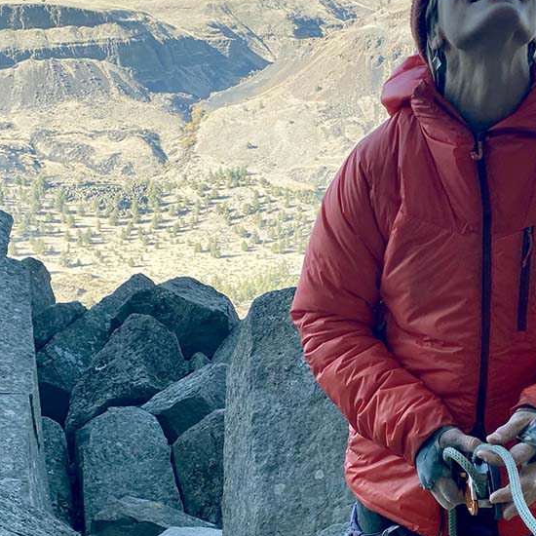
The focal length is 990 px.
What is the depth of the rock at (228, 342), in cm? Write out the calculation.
Edge pixels: (240, 321), (212, 362)
True size ≈ 41.9 cm
Size in pixels = sqrt((240 - 212)^2 + (362 - 321)^2) = 50 px
Distance = focal length * true size / size in pixels = 990 * 41.9 / 50 = 829.6 cm
